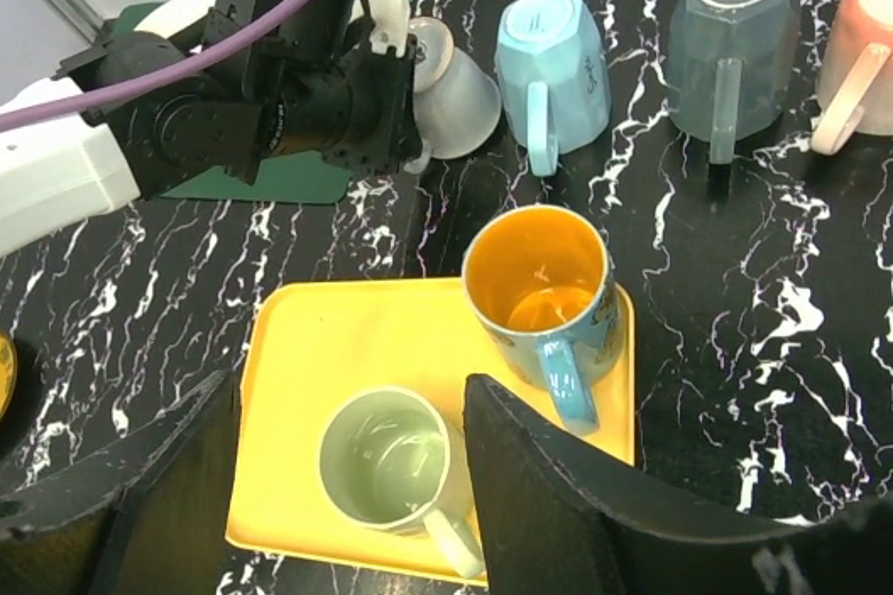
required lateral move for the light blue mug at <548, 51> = right
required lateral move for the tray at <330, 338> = left
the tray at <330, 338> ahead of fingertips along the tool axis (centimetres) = 25
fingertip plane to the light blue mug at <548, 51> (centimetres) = 35
